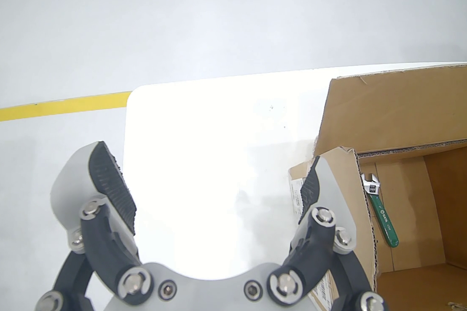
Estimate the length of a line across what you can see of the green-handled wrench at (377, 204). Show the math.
Actual size ≈ 14.8 cm
Edge pixels: (368, 175), (392, 247)
Size in pixels = sqrt((392 - 368)^2 + (247 - 175)^2) = 76 px
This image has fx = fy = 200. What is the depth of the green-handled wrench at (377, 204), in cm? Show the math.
Depth = focal length * actual size / size in pixels = 200 * 14.8 / 76 = 38.9 cm
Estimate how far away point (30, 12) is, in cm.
149.8
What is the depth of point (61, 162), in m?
1.234
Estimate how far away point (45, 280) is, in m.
1.102
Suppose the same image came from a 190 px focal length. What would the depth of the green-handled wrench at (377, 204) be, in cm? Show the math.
Depth = focal length * actual size / size in pixels = 190 * 14.8 / 76 = 37.0 cm
